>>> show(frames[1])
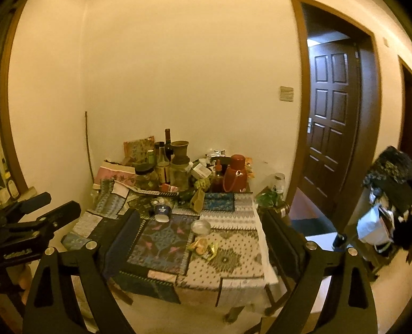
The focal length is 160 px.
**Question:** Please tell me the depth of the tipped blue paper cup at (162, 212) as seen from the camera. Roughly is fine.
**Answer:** 58 cm

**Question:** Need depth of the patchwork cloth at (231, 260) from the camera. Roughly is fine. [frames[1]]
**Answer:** 44 cm

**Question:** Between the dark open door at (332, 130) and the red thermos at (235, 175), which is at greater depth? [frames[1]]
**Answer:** the dark open door

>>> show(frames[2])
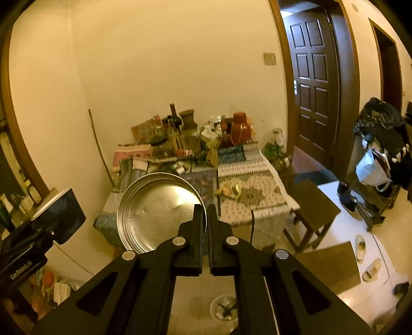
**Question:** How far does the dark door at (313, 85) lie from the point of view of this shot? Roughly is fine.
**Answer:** 131 cm

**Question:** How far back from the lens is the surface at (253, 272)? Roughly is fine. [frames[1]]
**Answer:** 39 cm

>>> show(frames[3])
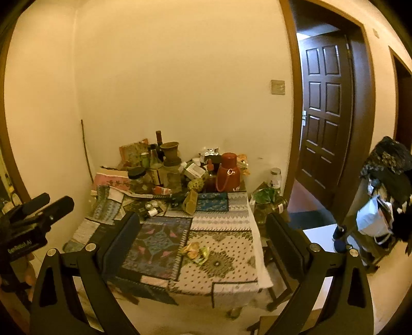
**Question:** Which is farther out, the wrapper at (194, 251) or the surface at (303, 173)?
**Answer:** the surface at (303, 173)

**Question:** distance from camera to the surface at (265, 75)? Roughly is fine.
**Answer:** 72 cm

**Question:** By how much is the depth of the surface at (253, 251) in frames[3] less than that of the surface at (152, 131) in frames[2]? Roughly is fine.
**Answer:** 63 cm

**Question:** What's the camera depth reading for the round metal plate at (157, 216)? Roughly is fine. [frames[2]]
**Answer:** 13 cm

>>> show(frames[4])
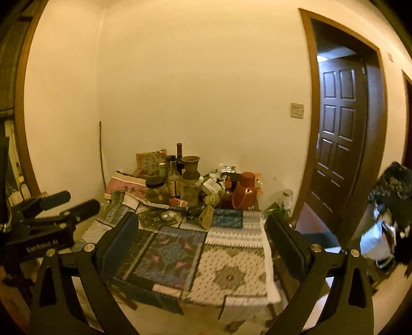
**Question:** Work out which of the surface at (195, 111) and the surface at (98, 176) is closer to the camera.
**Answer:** the surface at (195, 111)

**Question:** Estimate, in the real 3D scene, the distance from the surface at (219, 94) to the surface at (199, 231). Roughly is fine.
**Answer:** 73 cm

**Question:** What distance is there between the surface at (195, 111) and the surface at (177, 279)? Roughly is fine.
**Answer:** 85 cm

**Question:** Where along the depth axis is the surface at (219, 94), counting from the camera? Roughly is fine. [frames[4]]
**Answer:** 83 cm

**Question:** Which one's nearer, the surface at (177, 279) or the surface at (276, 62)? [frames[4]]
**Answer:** the surface at (177, 279)

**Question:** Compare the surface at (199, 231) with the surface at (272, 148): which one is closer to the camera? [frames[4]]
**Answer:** the surface at (199, 231)

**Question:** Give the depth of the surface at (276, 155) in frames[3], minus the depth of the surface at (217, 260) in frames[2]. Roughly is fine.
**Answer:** 86 cm

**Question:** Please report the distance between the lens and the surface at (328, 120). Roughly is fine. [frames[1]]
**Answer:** 139 cm

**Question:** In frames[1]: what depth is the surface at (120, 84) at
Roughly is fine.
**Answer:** 88 cm

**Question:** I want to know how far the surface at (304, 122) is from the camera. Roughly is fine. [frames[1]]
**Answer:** 87 cm

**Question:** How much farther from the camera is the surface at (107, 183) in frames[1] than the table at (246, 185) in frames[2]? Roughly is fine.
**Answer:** 15 cm

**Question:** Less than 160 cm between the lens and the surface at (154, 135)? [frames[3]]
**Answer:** yes

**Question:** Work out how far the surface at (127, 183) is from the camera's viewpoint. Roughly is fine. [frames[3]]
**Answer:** 79 cm

